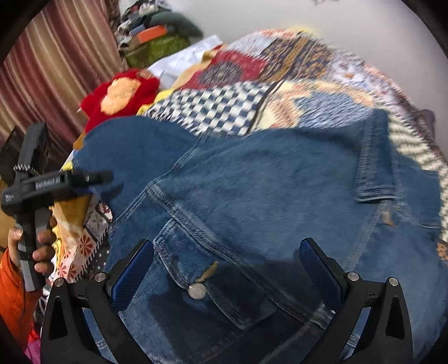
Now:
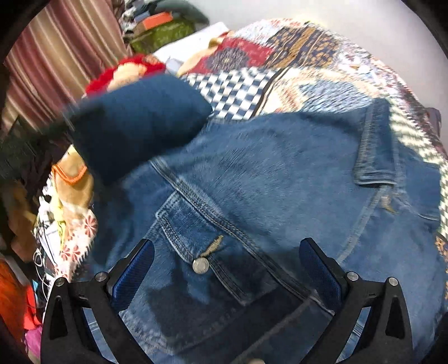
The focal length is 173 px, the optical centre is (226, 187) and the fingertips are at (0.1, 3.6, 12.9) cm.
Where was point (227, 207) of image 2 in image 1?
[221, 232]
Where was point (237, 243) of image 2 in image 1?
[233, 268]
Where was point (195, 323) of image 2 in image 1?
[194, 347]
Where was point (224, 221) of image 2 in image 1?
[219, 246]
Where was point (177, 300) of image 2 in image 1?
[173, 325]
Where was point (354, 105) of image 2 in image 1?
[351, 117]
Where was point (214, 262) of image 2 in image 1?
[210, 287]
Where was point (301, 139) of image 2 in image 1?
[297, 157]
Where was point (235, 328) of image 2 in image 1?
[235, 351]
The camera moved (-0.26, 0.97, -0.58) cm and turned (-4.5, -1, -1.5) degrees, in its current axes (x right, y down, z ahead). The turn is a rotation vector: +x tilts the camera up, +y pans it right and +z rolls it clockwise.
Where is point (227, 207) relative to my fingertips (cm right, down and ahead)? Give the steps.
Match in image 1: (221, 232)
Lens distortion: small
Corrected for the turn = (221, 232) rotated by (4.5, 1, 1.5) degrees = (223, 218)
Parallax in y = 218 - 207 = 11 px
Pixels from centre = 218 - 187 = 31 px
Depth = (focal length · move down - pixels from centre · move ahead) / parallax = (173 · 0.97 - 31 · (-0.58)) / 11 = (167.81 - (-17.98)) / 11 = 185.79 / 11 = 16.9 cm
Right of the camera = (x - centre x) · depth / focal length = (227 - 226) · 16.9 / 173 = 0.1 cm
Down from the camera = (y - centre y) · depth / focal length = (207 - 187) · 16.9 / 173 = 2.0 cm
From the fingertips = (right, down, depth) - fingertips = (0.1, 2.0, 16.9) - (0.1, 3.6, 12.9) = (0.0, -1.6, 4.0) cm
If I closed now, would that point be between the fingertips? no
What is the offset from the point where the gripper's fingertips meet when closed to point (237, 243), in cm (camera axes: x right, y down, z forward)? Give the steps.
Match in image 1: (233, 268)
Lens distortion: too large to triangulate
Estimated depth ≈ 14.7 cm
Right of the camera = (x - centre x) · depth / focal length = (237 - 226) · 14.7 / 173 = 0.9 cm
Down from the camera = (y - centre y) · depth / focal length = (243 - 187) · 14.7 / 173 = 4.8 cm
From the fingertips = (right, down, depth) - fingertips = (0.9, 4.8, 14.7) - (0.1, 3.6, 12.9) = (0.8, 1.2, 1.8) cm
If I closed now, would that point be between the fingertips? maybe
